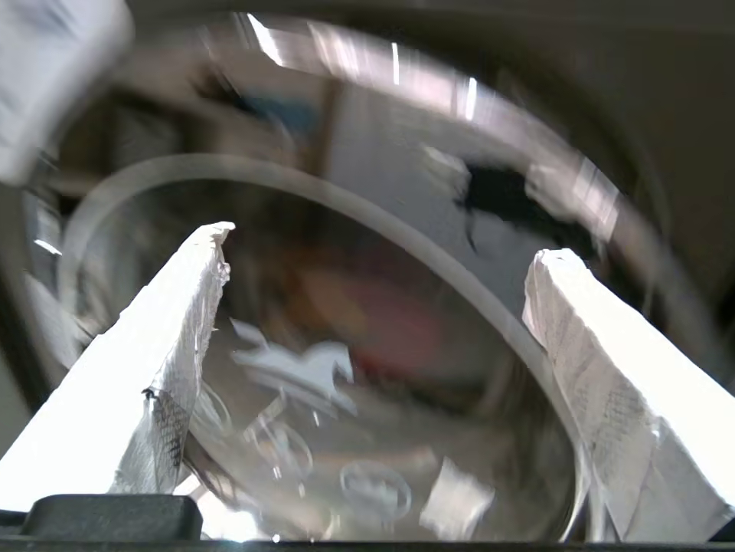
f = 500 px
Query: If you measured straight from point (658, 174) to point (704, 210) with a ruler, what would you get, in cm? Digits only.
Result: 5.4
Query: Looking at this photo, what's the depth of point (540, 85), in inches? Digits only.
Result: 12.4
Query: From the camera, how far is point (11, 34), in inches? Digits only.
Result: 11.6
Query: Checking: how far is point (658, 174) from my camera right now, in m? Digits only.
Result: 0.367
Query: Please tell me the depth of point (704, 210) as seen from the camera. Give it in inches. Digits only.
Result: 15.2
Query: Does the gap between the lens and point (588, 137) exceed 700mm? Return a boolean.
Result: False
